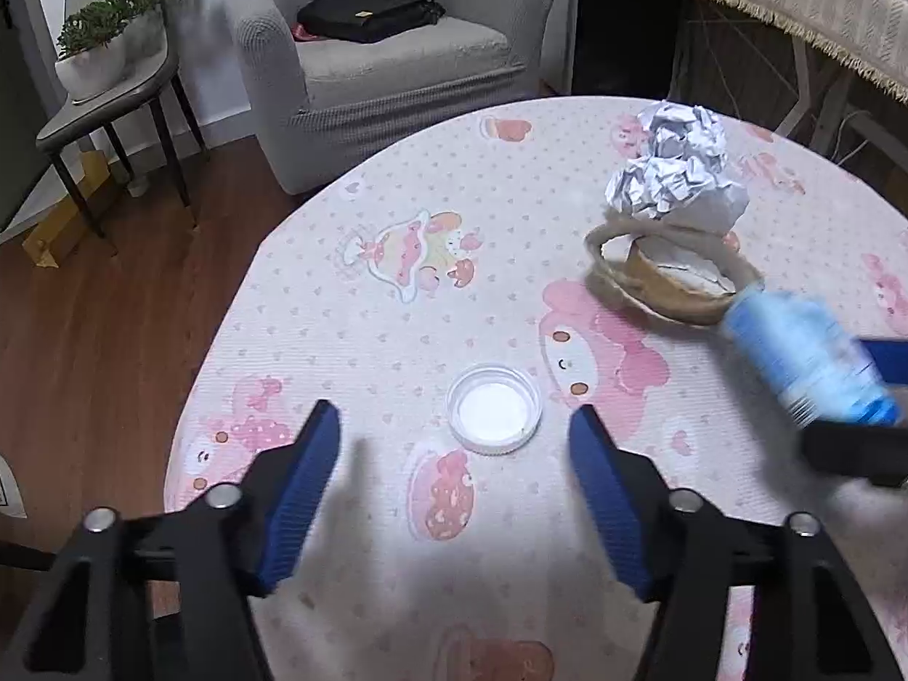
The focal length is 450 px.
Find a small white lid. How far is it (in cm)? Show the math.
Location: (493, 410)
Opposite edges: (447, 414), (541, 405)
Size in the image = sqrt((541 - 447)^2 + (414 - 405)^2) = 94 px
Physical size: about 3.2 cm
Depth = focal length * physical size / size in the image = 450 * 3.2 / 94 = 15.3 cm
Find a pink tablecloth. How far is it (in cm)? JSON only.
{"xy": [381, 292], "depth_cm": 18.4}
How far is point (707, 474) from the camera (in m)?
0.124
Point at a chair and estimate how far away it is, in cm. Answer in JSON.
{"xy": [104, 105], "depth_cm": 76.6}
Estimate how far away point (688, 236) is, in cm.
17.1
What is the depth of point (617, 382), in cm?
15.1
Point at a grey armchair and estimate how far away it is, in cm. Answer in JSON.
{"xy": [381, 54], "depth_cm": 84.2}
